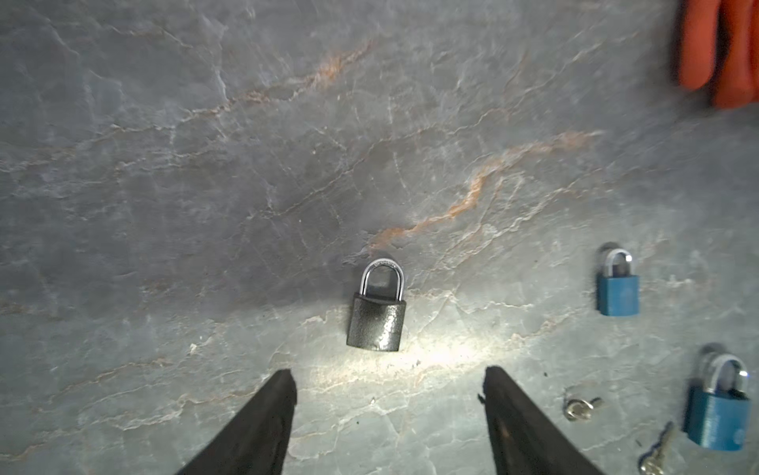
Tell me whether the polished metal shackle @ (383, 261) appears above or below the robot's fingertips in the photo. above
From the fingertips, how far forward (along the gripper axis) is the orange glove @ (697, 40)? 14.4 centimeters
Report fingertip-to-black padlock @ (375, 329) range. 6.4 centimeters
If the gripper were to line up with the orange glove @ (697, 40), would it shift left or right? right
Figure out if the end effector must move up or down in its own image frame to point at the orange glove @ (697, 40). up
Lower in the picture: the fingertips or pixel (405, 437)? pixel (405, 437)
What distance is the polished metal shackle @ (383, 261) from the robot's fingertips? 7.8 centimeters
